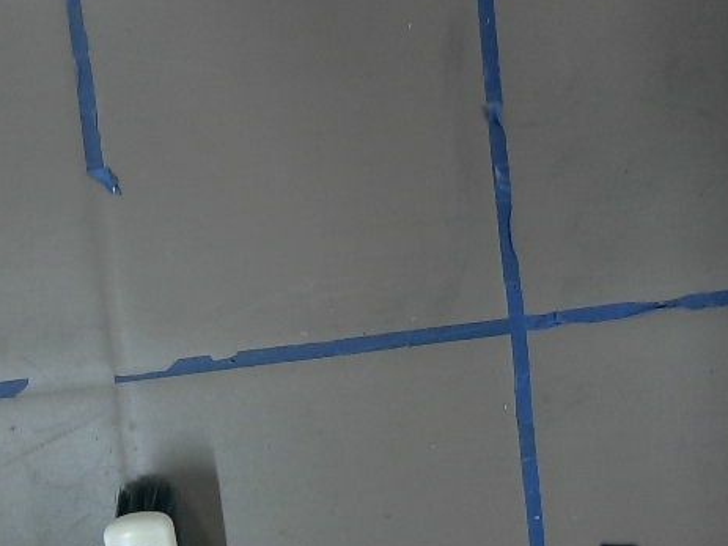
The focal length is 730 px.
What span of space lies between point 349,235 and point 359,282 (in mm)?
30

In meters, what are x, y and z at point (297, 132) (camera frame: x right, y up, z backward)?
(-0.040, 0.084, -0.443)

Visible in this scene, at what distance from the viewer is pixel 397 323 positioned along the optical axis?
1.491 ft

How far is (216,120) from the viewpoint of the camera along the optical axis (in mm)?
437

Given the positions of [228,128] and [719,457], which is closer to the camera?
[228,128]

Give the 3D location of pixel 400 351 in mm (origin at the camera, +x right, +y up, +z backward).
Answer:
(22, -49, -455)

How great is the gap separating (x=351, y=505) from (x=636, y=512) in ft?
0.602

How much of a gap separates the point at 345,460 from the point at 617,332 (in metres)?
0.189

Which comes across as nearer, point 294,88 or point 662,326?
point 294,88

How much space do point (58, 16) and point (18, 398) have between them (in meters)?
0.229

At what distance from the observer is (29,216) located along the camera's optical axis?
16.80 inches

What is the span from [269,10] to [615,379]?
31.2 centimetres

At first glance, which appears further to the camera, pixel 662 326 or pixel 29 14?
pixel 662 326

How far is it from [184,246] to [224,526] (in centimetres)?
17.6

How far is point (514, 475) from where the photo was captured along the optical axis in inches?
18.37

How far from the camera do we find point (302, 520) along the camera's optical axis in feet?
1.485

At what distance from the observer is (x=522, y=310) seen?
46.3cm

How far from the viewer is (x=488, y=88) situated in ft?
1.492

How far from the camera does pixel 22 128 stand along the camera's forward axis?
0.424 meters

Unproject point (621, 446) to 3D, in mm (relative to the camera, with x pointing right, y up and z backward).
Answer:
(164, -110, -474)

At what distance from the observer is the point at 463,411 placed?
461mm
